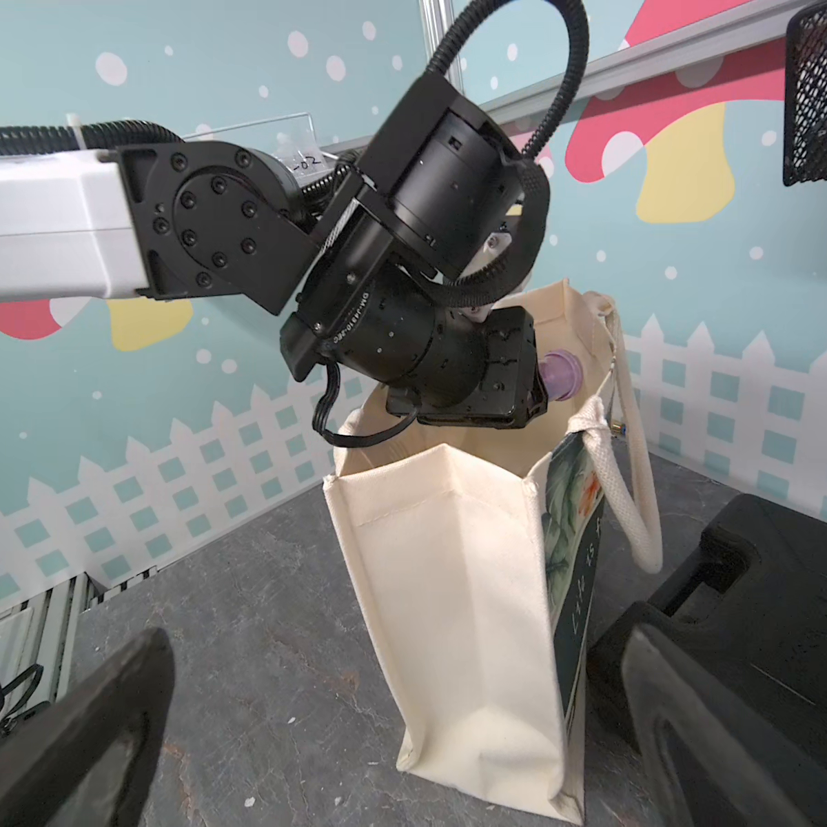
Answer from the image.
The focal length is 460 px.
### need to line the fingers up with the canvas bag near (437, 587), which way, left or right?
right

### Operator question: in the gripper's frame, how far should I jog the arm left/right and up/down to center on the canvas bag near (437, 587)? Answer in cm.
2.0 right; 12.8 down

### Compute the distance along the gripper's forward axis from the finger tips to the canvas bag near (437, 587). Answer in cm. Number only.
13.8

